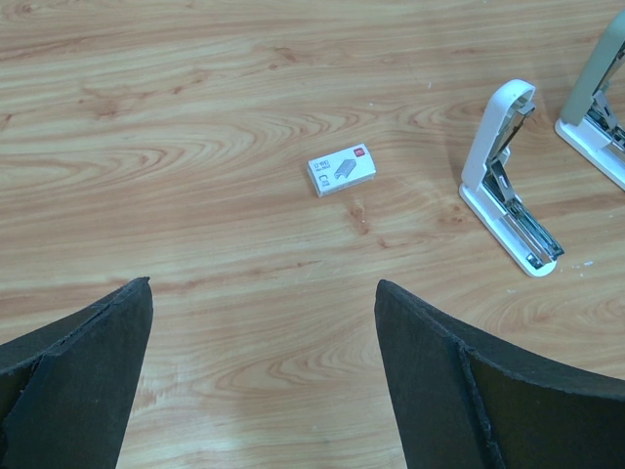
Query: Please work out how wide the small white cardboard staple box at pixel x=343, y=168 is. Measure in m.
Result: Probably around 0.032 m.
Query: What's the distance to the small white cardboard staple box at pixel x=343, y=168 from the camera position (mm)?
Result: It's roughly 371 mm from the lens.
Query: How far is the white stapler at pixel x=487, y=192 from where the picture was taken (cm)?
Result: Estimated at 35.9 cm.
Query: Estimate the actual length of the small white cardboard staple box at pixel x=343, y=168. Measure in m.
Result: About 0.056 m, I think.
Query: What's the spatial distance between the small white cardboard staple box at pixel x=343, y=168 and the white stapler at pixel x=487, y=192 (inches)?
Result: My estimate is 4.9 in.
